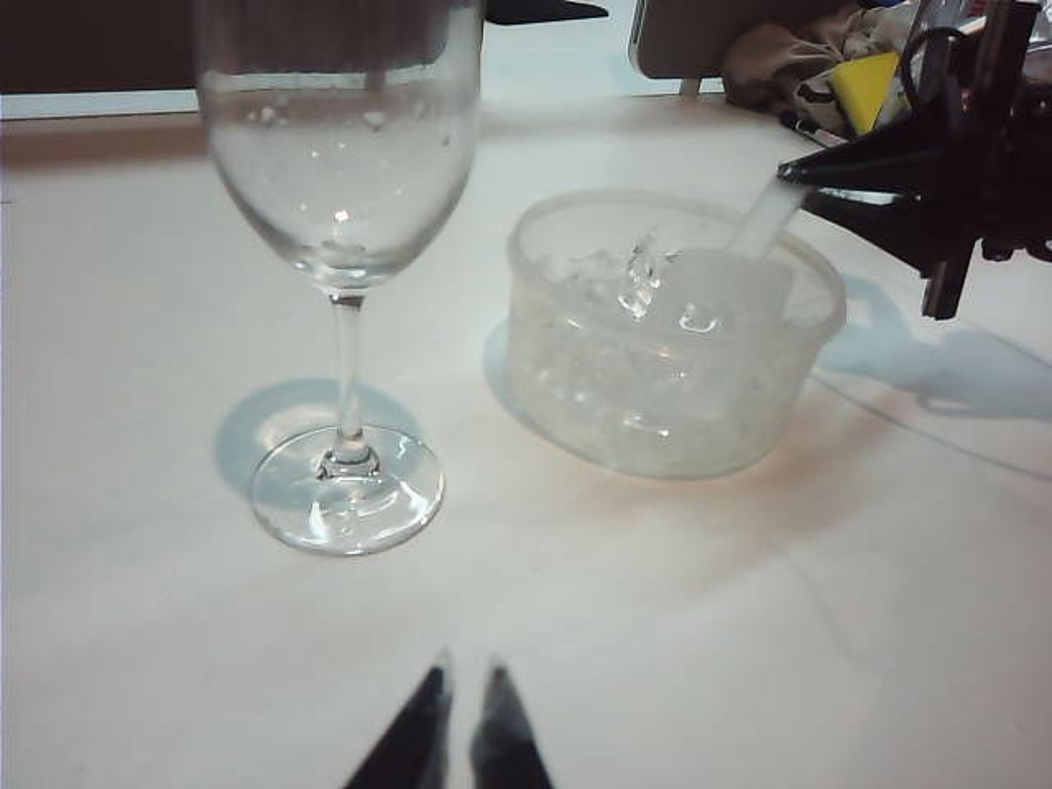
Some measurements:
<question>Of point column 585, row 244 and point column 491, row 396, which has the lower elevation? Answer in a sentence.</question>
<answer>Point column 491, row 396 is lower.</answer>
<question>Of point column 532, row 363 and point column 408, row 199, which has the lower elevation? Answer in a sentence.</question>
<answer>It's point column 532, row 363.</answer>
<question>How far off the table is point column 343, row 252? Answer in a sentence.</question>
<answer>It's 11.1 cm up.</answer>
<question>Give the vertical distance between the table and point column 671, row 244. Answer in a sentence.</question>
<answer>Its height is 5.8 cm.</answer>
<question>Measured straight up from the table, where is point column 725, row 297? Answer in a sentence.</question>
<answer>It's 4.8 cm up.</answer>
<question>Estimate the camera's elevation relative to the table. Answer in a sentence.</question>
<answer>It's 21.1 cm up.</answer>
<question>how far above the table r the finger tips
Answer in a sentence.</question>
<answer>The tips are 12.4 cm up.</answer>
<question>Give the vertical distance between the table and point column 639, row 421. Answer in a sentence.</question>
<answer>Its height is 2.6 cm.</answer>
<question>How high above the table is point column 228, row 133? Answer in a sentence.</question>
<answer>It's 14.1 cm up.</answer>
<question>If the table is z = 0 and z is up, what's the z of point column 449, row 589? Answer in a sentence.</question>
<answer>It's 0.0 cm up.</answer>
